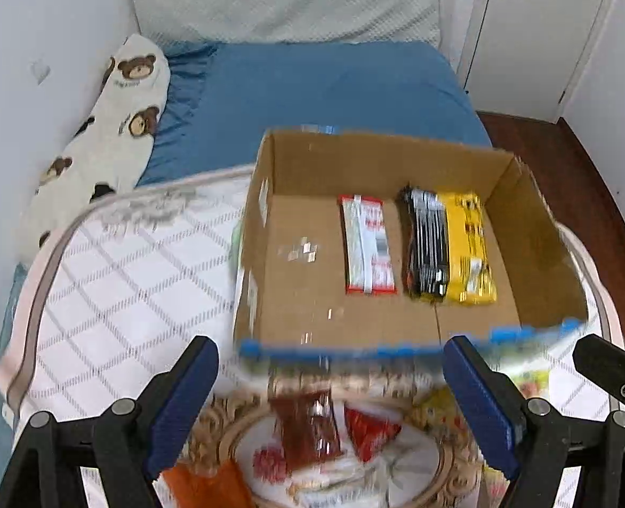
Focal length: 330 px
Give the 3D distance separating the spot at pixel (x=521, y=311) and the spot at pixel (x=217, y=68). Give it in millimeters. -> My estimate is 1293 millimeters.
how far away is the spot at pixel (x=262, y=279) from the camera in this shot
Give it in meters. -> I'd say 0.343 meters.
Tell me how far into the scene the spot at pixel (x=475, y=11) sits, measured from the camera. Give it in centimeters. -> It's roughly 111.2 centimeters from the lens.
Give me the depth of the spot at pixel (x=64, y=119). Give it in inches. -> Around 31.9 inches.
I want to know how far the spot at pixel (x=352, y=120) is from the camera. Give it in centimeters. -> Roughly 96.5 centimeters from the viewpoint.
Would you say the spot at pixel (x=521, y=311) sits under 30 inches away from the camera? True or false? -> true
